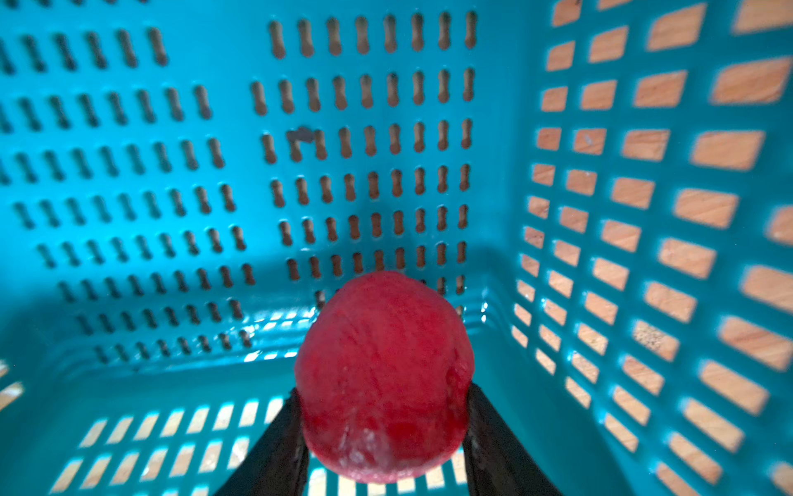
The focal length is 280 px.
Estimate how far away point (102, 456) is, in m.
0.110
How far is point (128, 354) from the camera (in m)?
0.125
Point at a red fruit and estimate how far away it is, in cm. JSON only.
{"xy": [384, 367], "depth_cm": 7.5}
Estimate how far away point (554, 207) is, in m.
0.091
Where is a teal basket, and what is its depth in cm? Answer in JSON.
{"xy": [549, 153], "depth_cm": 9.0}
